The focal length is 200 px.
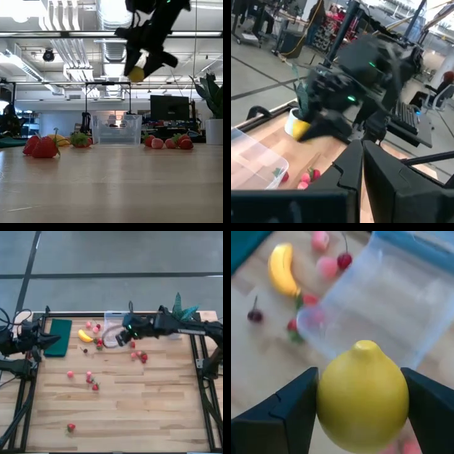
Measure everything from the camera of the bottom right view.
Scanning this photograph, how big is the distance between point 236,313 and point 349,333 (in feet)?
0.654

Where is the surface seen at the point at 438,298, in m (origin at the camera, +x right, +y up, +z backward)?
(0.137, 0.063, -0.285)

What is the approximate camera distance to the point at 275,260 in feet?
1.030

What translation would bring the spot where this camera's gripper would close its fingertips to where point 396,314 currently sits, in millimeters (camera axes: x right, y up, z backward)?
(66, 58, -181)

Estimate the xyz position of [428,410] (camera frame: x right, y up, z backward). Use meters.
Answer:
(0.034, -0.026, -0.077)

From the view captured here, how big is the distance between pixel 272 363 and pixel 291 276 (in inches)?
5.81

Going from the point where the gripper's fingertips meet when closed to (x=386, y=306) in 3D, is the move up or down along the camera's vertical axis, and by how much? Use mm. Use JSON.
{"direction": "up", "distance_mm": 72}

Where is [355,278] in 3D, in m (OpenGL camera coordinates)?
(0.020, 0.101, -0.316)

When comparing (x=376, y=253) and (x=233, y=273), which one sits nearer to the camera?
(x=376, y=253)

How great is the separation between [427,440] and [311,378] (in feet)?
0.177

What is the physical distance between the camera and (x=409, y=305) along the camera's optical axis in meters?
0.290

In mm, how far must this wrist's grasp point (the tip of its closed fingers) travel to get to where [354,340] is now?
186

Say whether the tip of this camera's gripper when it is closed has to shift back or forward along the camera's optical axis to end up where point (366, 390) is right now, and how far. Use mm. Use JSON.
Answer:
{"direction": "back", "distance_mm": 26}

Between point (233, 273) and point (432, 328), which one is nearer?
point (432, 328)

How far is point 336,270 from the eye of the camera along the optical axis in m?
0.313

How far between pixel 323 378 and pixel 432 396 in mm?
47

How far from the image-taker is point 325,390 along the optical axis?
8.9 cm

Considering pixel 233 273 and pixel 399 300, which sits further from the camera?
pixel 233 273

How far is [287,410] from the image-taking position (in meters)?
0.062

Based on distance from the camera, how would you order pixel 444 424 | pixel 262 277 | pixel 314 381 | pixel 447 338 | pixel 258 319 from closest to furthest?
pixel 444 424 < pixel 314 381 < pixel 447 338 < pixel 258 319 < pixel 262 277

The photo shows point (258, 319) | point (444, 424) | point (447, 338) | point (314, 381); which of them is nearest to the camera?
point (444, 424)

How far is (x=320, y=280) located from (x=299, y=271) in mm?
44

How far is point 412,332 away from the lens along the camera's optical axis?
11.04 inches

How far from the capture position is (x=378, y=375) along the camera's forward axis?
0.279ft

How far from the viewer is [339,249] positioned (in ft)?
1.101

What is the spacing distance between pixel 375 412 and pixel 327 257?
0.308 meters

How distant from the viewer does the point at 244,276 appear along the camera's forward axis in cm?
35.9
